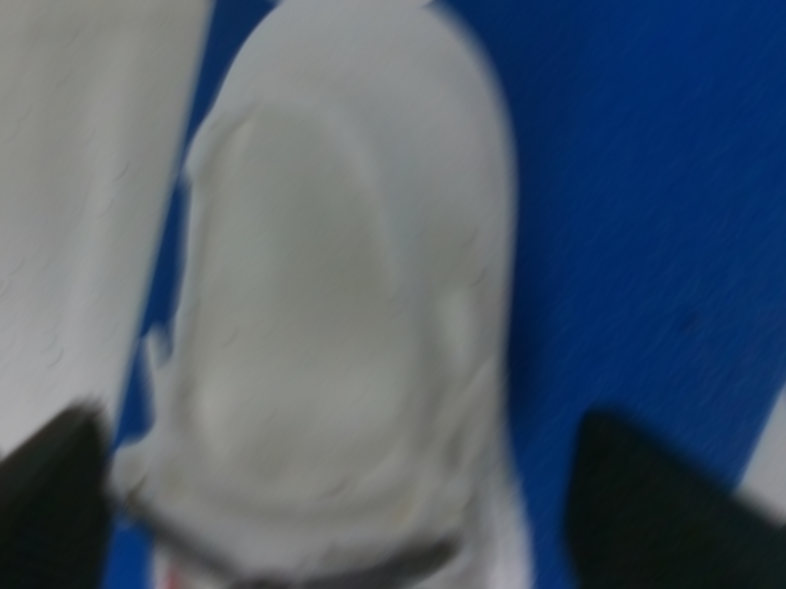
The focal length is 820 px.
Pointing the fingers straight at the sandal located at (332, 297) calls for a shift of 0 cm to the right and 2 cm up.
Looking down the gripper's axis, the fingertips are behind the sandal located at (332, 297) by 2 cm.
